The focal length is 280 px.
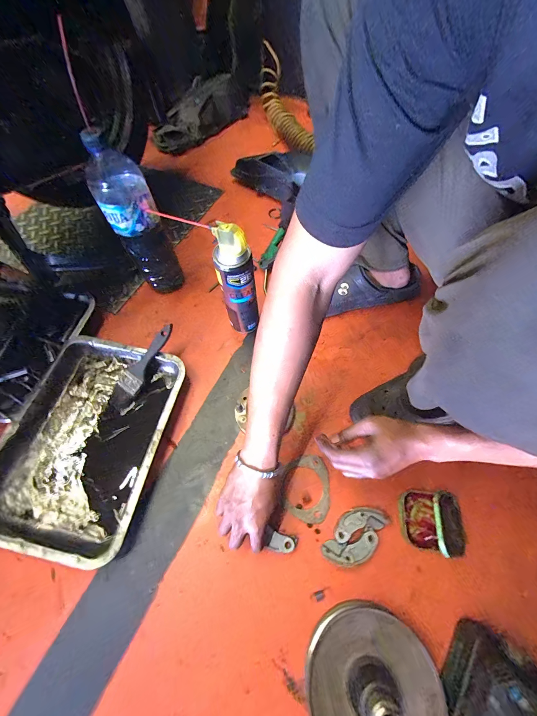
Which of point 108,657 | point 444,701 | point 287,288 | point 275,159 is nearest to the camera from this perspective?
point 287,288

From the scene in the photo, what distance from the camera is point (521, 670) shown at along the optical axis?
318 mm

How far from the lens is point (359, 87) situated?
194 mm

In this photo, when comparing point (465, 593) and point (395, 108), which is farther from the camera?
point (465, 593)

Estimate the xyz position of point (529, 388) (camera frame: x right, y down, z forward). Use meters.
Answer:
(0.119, 0.014, 0.126)

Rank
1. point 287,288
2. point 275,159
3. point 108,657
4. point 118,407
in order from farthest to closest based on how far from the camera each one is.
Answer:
point 275,159 → point 118,407 → point 108,657 → point 287,288

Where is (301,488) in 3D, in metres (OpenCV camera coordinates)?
(0.056, 0.221, 0.468)

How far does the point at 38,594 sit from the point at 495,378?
63.0cm

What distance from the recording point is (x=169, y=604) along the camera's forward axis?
15.95 inches

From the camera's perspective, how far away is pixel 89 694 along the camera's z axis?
1.173 ft

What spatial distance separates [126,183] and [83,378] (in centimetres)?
37.2

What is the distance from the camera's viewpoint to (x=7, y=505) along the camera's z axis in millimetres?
447

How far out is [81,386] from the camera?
0.538m

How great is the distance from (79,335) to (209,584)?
0.497 metres

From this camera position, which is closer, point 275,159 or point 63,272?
point 63,272

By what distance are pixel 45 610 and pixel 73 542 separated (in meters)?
0.089

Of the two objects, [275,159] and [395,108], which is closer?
[395,108]

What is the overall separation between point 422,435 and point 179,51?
47.09 inches

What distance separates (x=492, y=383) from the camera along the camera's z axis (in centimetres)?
13.9

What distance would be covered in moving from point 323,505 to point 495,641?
24.9 cm

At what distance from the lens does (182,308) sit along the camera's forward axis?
63.8 centimetres

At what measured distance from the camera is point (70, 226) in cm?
75.4

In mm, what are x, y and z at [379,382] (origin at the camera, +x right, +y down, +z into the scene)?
(220, 49, 546)
